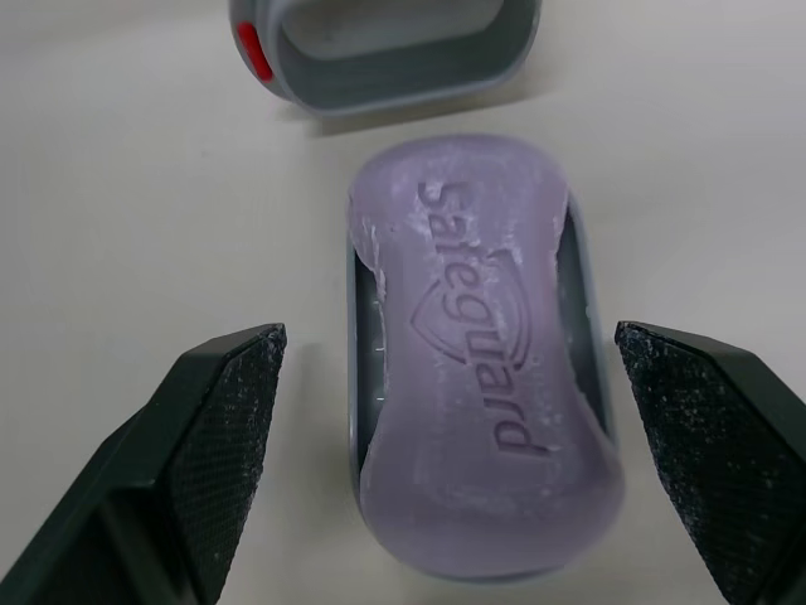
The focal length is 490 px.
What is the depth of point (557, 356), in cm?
8.6
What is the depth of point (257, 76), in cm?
11.7
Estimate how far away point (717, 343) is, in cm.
7.9
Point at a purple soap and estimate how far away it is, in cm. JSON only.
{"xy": [494, 479], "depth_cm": 7.6}
